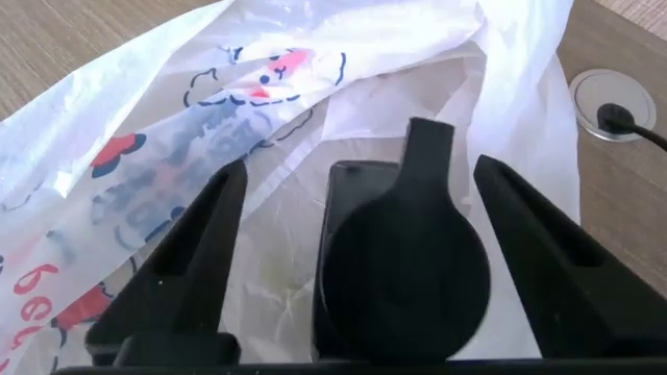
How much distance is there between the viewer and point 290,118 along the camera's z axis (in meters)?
0.224

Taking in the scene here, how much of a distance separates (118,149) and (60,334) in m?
0.107

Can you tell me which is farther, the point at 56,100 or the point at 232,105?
the point at 232,105

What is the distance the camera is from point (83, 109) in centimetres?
15.1

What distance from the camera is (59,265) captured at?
0.553 feet

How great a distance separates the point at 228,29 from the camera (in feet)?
0.555

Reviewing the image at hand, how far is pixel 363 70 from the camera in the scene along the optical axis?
0.685ft

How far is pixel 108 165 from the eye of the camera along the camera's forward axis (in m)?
0.167

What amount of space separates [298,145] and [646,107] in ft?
0.727

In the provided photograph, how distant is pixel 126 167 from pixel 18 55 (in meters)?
0.126

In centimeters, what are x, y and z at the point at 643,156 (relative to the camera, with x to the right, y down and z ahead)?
(18.7, -1.7, 19.9)

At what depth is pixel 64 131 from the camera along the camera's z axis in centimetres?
14.8

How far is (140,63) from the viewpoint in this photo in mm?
155

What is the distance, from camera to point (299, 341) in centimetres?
18.2

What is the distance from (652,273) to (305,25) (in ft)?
0.747

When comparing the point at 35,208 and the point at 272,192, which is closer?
the point at 35,208

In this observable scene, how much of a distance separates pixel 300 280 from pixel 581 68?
231 millimetres

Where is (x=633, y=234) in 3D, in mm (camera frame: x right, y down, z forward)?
(167, 28, 185)

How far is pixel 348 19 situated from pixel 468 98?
0.319 ft

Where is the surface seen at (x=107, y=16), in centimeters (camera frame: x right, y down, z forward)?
(-15.0, -11.4, 22.7)
